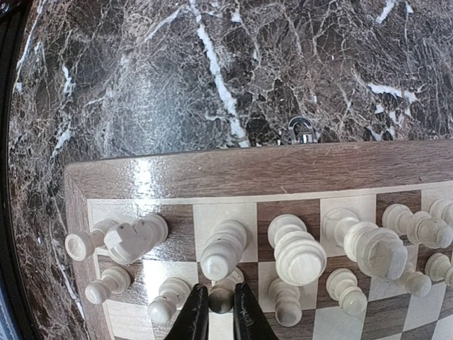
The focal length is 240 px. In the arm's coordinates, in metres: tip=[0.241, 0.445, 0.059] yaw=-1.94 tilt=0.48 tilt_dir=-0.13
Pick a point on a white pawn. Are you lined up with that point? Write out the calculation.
White pawn: at (175, 290)
Spot straight below the gripper: (230, 259)
Gap right in the picture ≈ -0.023 m
Gap up in the picture ≈ -0.006 m
Picture right, in the arm's axes = (cos(yaw), sin(yaw)) = (cos(-1.94), sin(-1.94)) = (-0.361, -0.933)
Picture up, in the arm's axes = (-sin(yaw), cos(yaw)) = (0.933, -0.361)
Move = gap right × picture right + gap up × picture up = -0.023 × (-0.361, -0.933) + (-0.006) × (0.933, -0.361) = (0.003, 0.024) m
New position = tip + move = (0.241, 0.445) + (0.003, 0.024) = (0.244, 0.469) m
Distance to move = √(0.003² + 0.024²) = 0.024 m
Lined up (within 0.02 m)? 0.024 ≥ 0.02, so no
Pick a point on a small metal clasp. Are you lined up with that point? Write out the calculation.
Small metal clasp: at (308, 136)
Spot straight below the gripper: (230, 259)
Gap right in the picture ≈ 0.046 m
Gap up in the picture ≈ 0.072 m
Picture right, in the arm's axes = (cos(yaw), sin(yaw)) = (cos(-1.94), sin(-1.94)) = (-0.361, -0.933)
Picture up, in the arm's axes = (-sin(yaw), cos(yaw)) = (0.933, -0.361)
Move = gap right × picture right + gap up × picture up = 0.046 × (-0.361, -0.933) + 0.072 × (0.933, -0.361) = (0.051, -0.069) m
New position = tip + move = (0.241, 0.445) + (0.051, -0.069) = (0.292, 0.376) m
Distance to move = √(0.051² + (-0.069)²) = 0.086 m
Lined up (within 0.02 m)? 0.086 ≥ 0.02, so no
